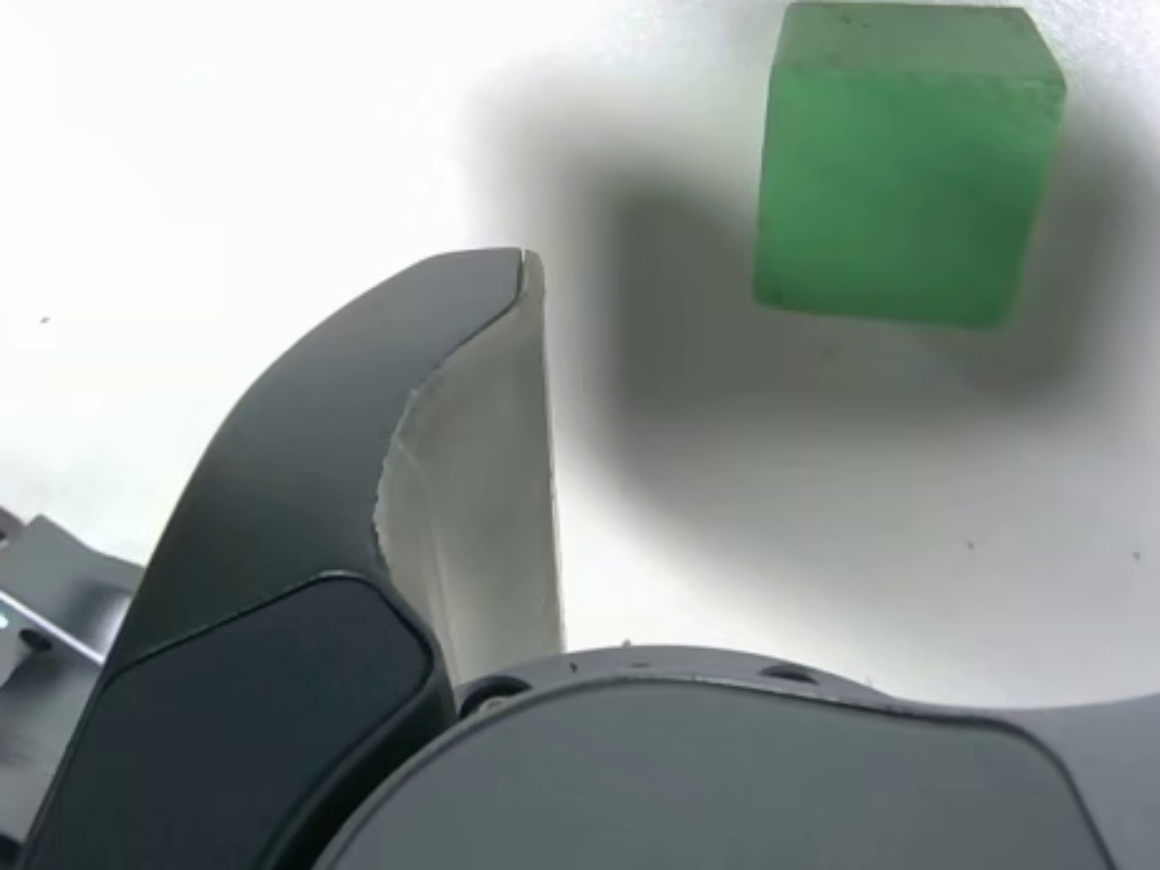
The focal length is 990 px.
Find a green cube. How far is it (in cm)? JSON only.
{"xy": [911, 129], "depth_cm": 13.9}
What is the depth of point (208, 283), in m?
0.24
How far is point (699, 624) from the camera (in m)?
0.26
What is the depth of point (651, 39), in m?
0.18
